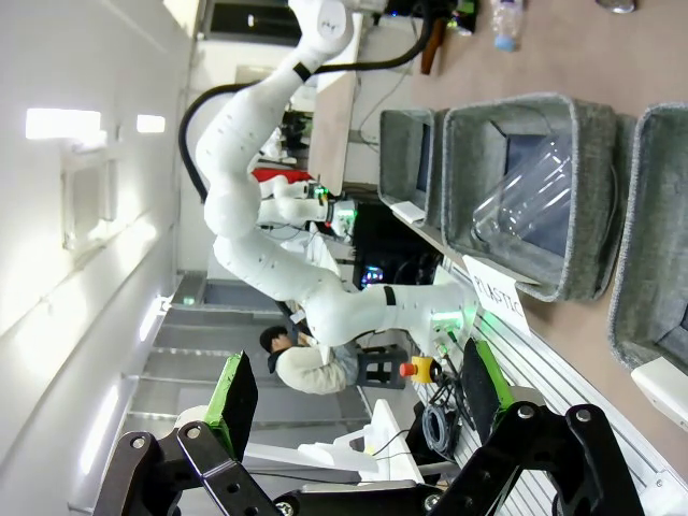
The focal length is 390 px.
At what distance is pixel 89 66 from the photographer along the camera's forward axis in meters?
2.239

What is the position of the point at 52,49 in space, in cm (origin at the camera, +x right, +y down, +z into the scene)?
(-182.6, -135.0, 169.2)

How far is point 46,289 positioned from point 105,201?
1.137 metres

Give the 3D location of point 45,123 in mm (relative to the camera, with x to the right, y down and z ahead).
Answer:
(-1839, -879, 1811)

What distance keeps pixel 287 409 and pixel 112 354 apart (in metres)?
1.681

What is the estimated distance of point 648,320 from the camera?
0.297 meters

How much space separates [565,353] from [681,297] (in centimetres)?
19.3

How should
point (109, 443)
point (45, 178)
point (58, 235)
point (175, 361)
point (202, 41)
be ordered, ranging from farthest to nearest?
point (202, 41) > point (175, 361) > point (109, 443) > point (58, 235) > point (45, 178)

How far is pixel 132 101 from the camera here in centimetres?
323.3

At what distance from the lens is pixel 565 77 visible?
17.29 inches

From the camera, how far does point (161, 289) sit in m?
4.713

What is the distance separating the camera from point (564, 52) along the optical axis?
1.421 ft

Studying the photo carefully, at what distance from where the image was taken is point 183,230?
221.87 inches

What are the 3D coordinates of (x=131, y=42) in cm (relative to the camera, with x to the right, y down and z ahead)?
(-202.3, -212.8, 293.7)

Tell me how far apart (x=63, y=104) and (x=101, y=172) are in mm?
808

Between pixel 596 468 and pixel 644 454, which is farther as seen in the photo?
pixel 644 454

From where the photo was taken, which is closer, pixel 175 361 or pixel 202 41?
pixel 175 361

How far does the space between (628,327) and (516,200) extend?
30.3cm

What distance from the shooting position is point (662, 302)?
28.8 centimetres

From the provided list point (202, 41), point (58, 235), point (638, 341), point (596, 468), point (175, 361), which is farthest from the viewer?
point (202, 41)

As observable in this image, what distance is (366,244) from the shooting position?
207.1 centimetres

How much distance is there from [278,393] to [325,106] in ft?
8.648

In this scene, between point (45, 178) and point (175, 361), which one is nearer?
point (45, 178)
